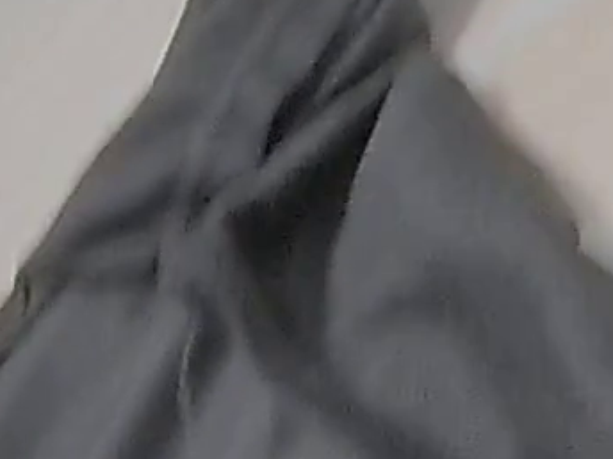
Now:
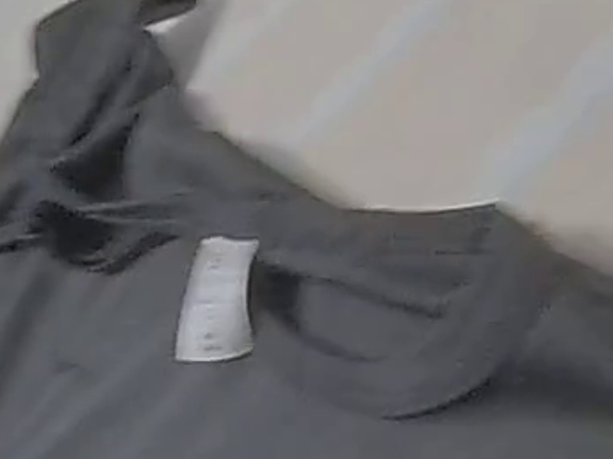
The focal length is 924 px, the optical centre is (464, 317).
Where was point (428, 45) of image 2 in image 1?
out of view
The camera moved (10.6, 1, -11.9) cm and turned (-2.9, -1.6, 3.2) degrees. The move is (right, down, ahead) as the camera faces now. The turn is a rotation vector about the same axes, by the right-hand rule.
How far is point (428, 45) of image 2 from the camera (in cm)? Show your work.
Same point in image 1: out of view, so can't triangulate
Depth ~ 24.9 cm
